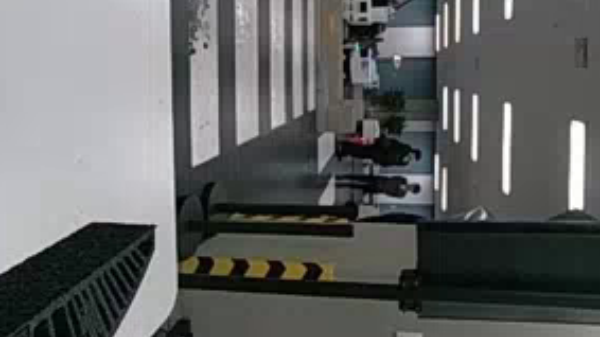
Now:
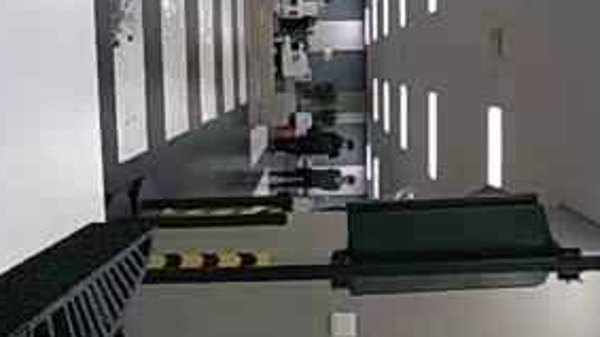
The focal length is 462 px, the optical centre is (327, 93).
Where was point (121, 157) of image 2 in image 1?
[194, 162]
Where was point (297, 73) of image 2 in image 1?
[366, 79]
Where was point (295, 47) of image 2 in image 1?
[364, 54]
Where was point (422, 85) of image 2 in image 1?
[497, 95]
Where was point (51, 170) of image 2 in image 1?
[124, 189]
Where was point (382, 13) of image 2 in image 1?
[454, 20]
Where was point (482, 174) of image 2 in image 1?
[561, 192]
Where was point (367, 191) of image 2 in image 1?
[434, 202]
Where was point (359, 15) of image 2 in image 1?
[430, 22]
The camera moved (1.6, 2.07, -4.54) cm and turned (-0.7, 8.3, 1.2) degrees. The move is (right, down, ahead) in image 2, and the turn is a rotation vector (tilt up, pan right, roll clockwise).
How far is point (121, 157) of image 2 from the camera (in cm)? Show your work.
Same point in image 1: (194, 162)
Lens distortion: small
With the camera's turn undone = (194, 162) rotated by (0.7, -8.3, -1.2) degrees = (120, 163)
Parallax in y = 163 - 157 = 6 px, too small to triangulate
Estimated depth ≈ 248.8 cm
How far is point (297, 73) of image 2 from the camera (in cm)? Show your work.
Same point in image 1: (366, 79)
Lens distortion: small
With the camera's turn undone = (366, 79) rotated by (0.7, -8.3, -1.2) degrees = (299, 73)
Parallax in x = 299 - 297 = 2 px, too small to triangulate
Estimated depth ≈ 957.3 cm
